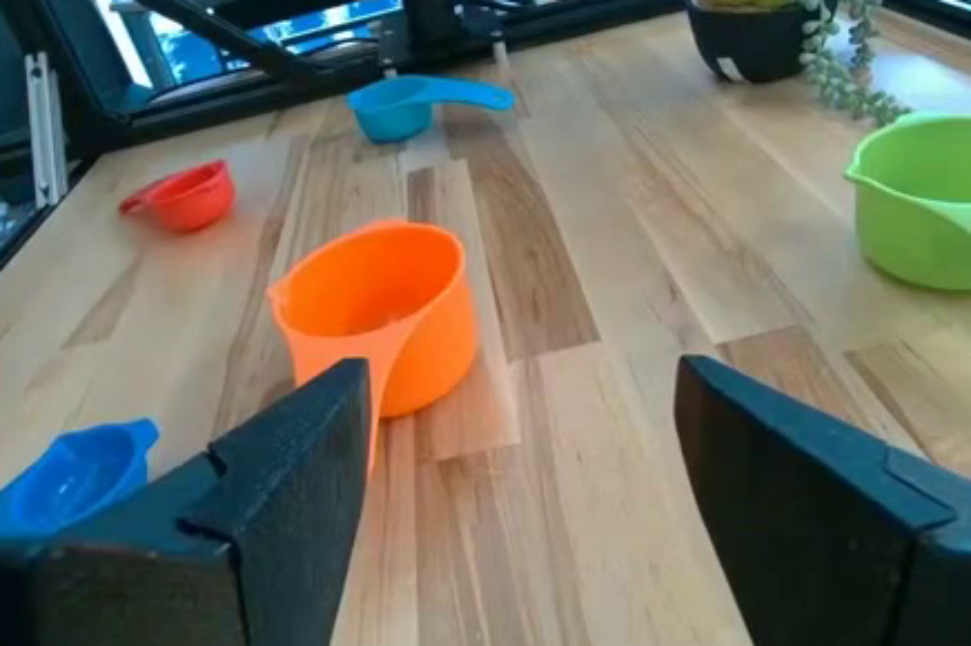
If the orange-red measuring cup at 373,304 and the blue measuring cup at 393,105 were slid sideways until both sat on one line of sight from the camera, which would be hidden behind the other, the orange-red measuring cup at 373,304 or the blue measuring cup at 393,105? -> The blue measuring cup
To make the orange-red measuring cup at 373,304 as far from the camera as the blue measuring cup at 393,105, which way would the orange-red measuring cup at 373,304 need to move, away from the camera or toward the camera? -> Away from the camera
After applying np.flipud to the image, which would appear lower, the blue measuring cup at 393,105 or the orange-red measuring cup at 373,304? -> The blue measuring cup
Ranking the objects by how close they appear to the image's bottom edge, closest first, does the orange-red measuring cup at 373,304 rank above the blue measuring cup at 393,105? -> Yes
